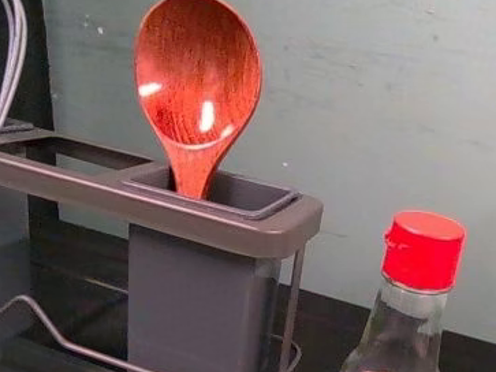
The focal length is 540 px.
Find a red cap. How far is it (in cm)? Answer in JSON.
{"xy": [424, 241], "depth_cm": 19.6}
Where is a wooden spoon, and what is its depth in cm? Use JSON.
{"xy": [196, 56], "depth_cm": 24.6}
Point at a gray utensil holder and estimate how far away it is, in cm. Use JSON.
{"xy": [202, 302], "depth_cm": 22.8}
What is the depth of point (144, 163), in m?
0.263
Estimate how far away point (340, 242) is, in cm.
82.1
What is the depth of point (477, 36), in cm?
67.5
